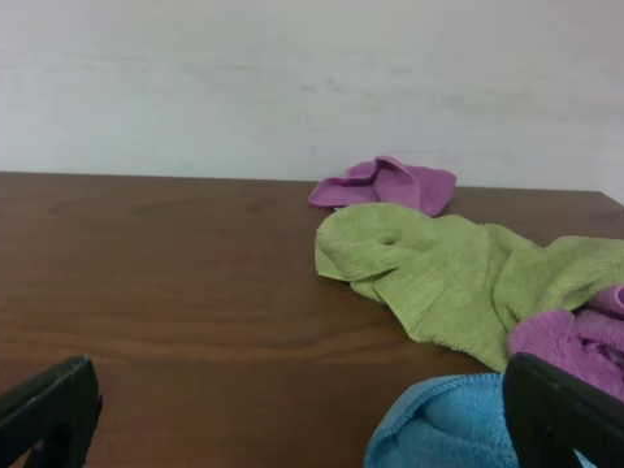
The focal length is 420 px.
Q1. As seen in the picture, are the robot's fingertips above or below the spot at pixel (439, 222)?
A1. Below.

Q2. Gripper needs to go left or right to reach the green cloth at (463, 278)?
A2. Right.

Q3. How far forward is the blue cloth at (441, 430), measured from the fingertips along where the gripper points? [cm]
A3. 8.4 cm.

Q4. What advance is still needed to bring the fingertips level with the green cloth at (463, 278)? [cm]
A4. 24.2 cm.

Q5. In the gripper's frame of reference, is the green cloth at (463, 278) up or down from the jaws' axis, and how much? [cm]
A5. Down: 11.5 cm.

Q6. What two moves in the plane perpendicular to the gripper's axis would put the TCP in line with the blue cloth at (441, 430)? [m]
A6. Right: 0.076 m, then down: 0.114 m.

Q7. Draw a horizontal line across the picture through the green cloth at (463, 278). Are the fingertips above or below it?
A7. Below.

